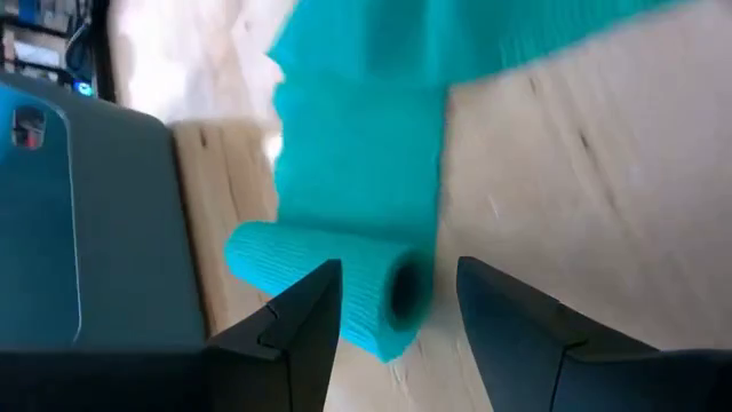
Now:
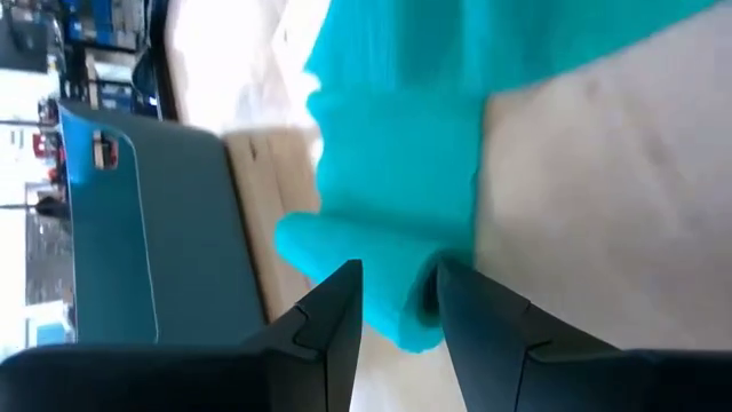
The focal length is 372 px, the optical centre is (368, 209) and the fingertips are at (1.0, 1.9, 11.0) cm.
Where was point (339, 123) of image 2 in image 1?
[302, 114]
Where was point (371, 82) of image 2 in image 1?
[337, 71]
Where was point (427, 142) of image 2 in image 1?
[386, 134]
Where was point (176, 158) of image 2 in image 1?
[116, 140]
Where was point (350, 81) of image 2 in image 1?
[316, 69]
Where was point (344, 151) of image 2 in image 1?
[306, 145]
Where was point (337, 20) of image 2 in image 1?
[310, 6]
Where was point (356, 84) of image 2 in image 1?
[322, 72]
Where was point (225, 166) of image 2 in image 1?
[171, 161]
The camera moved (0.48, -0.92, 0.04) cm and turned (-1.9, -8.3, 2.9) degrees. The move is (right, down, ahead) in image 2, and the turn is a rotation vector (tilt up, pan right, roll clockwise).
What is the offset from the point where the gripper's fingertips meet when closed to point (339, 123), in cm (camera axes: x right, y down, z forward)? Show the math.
Same point in image 1: (302, 114)
Lens distortion: small
Corrected for the turn = (302, 114) rotated by (1.9, 8.3, -2.9) degrees = (351, 104)
Parallax in y = 104 - 123 = -19 px
Pixels from centre = 104 - 209 = -105 px
Depth = (focal length * move down - pixels from centre * move ahead) / parallax = (372 * (-0.92) - (-105) * 0.04) / (-19) = (-342.24 - (-4.2)) / (-19) = -338.04 / (-19) = 17.8 cm
Right of the camera = (x - centre x) * depth / focal length = (339 - 368) * 17.8 / 372 = -1.4 cm
Down from the camera = (y - centre y) * depth / focal length = (123 - 209) * 17.8 / 372 = -4.1 cm
Offset = (right, down, depth) - fingertips = (-1.4, -4.1, 17.8) - (1.0, 1.9, 11.0) = (-2.4, -6.0, 6.8) cm
Would the fingertips close on that exact spot? no
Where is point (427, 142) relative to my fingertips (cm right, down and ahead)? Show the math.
Same point in image 1: (386, 134)
Lens distortion: small
Corrected for the turn = (386, 134) rotated by (1.9, 8.3, -2.9) degrees = (437, 117)
Parallax in y = 117 - 142 = -25 px
Pixels from centre = 117 - 209 = -92 px
Depth = (focal length * move down - pixels from centre * move ahead) / parallax = (372 * (-0.92) - (-92) * 0.04) / (-25) = (-342.24 - (-3.68)) / (-25) = -338.56 / (-25) = 13.5 cm
Right of the camera = (x - centre x) * depth / focal length = (427 - 368) * 13.5 / 372 = 2.1 cm
Down from the camera = (y - centre y) * depth / focal length = (142 - 209) * 13.5 / 372 = -2.4 cm
Offset = (right, down, depth) - fingertips = (2.1, -2.4, 13.5) - (1.0, 1.9, 11.0) = (1.1, -4.3, 2.5) cm
Would the fingertips close on that exact spot? no
